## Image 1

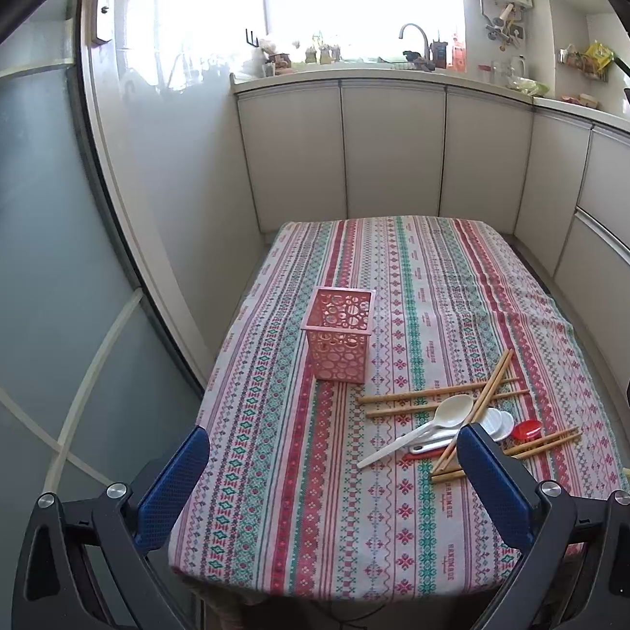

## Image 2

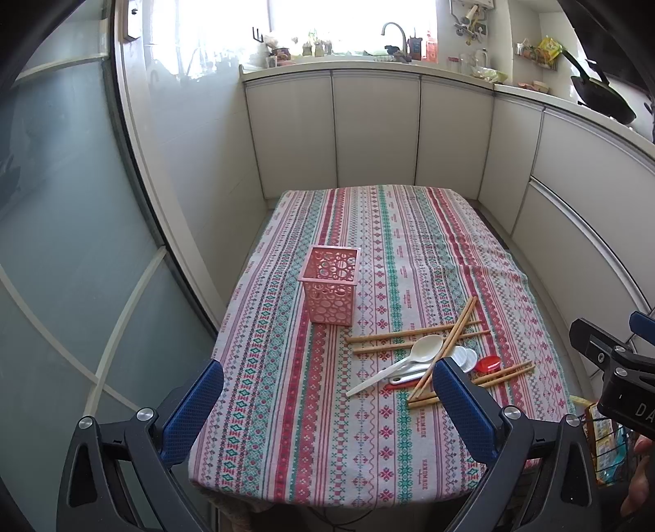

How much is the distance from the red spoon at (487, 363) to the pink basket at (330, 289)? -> approx. 26.7 cm
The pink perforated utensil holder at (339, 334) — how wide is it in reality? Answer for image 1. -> approx. 7.3 cm
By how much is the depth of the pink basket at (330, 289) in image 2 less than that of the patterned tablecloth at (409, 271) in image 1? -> 24.0 cm
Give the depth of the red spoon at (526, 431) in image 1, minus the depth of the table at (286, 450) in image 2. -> 4.9 cm
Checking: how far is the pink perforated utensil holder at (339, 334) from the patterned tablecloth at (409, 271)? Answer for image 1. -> approx. 31.8 cm
